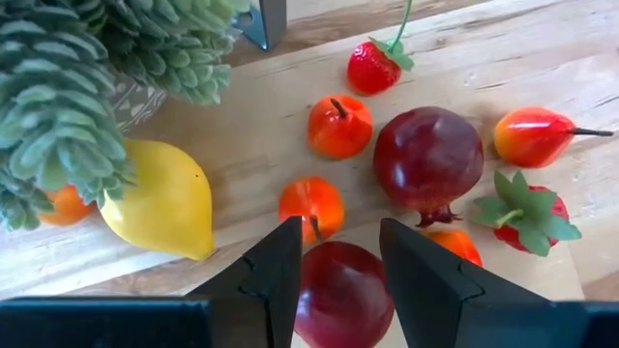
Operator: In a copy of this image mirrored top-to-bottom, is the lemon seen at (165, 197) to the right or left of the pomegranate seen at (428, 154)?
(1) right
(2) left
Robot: 2
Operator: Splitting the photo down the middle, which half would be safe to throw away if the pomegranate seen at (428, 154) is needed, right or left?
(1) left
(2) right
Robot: 1
